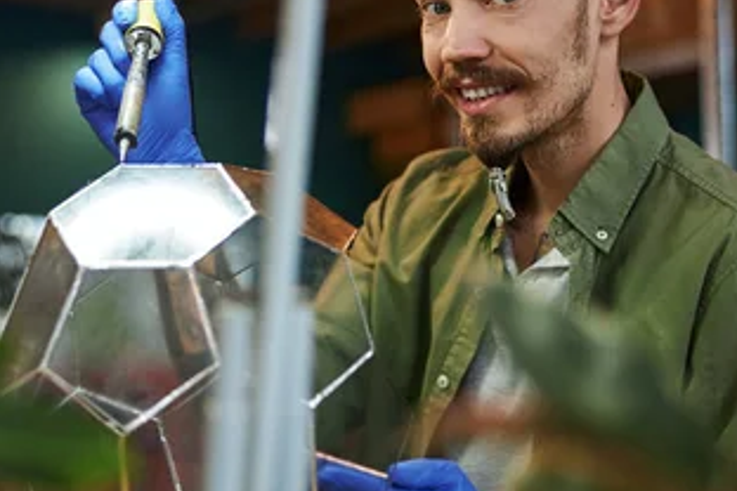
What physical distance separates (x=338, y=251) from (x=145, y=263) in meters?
0.18

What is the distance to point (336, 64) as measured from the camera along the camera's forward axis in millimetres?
6343

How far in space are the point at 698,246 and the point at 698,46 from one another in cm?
231

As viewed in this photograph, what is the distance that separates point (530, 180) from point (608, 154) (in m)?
0.21

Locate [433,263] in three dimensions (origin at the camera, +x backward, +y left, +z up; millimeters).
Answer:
(-1853, -80, -22)

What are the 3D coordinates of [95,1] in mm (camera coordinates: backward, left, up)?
(-6080, 1101, 988)

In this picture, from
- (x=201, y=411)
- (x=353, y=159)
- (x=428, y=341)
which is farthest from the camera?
(x=353, y=159)

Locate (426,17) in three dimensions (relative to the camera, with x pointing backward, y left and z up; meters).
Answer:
(-1.74, -0.07, 0.27)

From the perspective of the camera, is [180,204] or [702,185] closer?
[180,204]

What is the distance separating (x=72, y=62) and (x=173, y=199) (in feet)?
17.8

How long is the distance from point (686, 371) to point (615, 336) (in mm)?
1102

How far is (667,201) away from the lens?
164 centimetres

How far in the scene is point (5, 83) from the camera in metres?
6.01

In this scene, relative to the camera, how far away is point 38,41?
610cm

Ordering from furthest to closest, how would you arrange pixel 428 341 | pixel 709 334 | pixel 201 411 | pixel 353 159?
pixel 353 159 > pixel 428 341 > pixel 709 334 > pixel 201 411

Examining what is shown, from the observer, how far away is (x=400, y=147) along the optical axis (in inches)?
206

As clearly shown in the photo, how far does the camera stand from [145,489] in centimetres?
82

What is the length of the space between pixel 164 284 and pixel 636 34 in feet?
10.4

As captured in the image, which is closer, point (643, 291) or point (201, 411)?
point (201, 411)

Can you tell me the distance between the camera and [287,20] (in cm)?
50

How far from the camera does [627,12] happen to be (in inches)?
71.4

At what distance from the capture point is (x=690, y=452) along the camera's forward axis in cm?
40

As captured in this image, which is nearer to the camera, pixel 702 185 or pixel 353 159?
pixel 702 185
